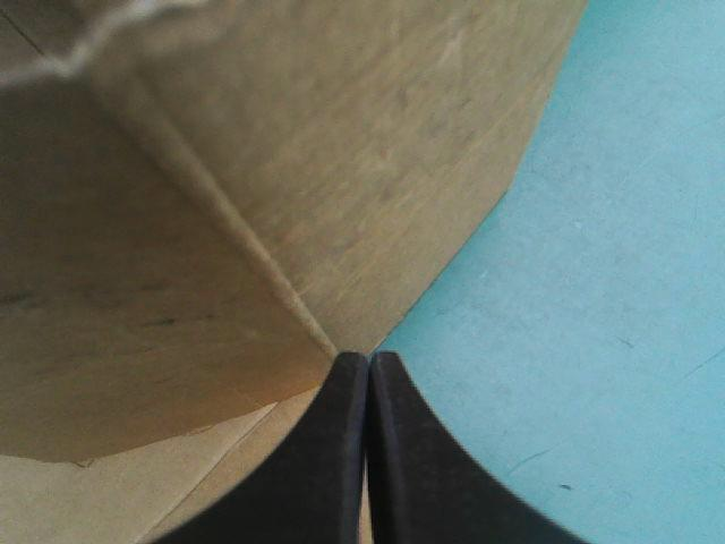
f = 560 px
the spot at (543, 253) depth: 0.218 meters
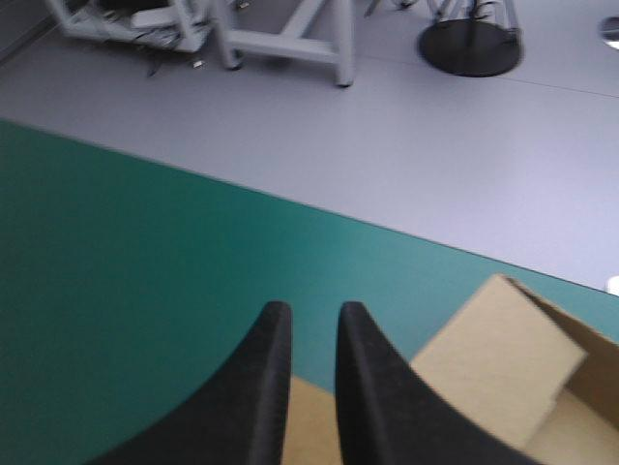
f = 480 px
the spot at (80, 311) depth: 0.586 meters
